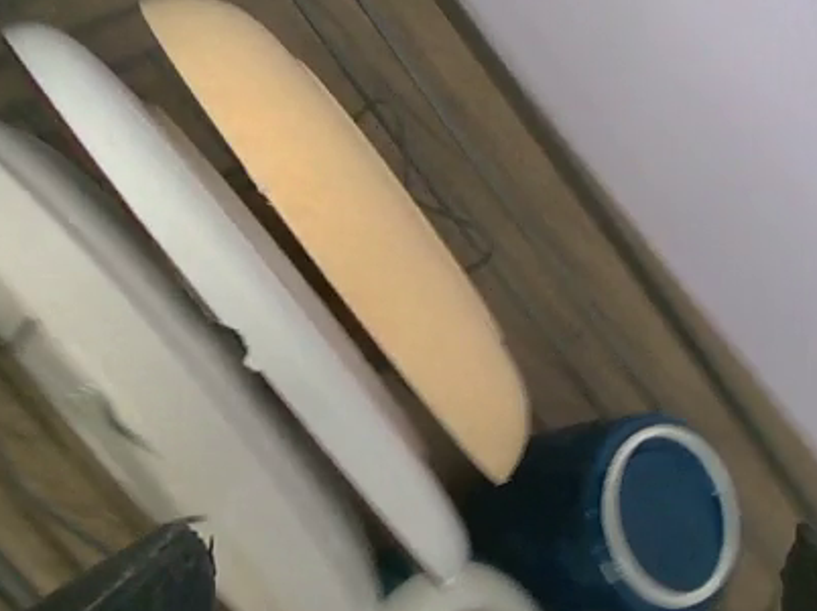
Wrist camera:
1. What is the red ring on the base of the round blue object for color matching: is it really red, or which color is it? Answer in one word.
White
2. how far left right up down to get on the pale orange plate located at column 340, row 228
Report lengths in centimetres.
Left: 3.8 cm, then up: 0.5 cm.
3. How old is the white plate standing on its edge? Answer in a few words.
Can't tell from the photo
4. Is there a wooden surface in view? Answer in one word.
Yes
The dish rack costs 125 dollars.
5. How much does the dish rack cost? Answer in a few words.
125 dollars
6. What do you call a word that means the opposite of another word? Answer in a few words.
An antonym
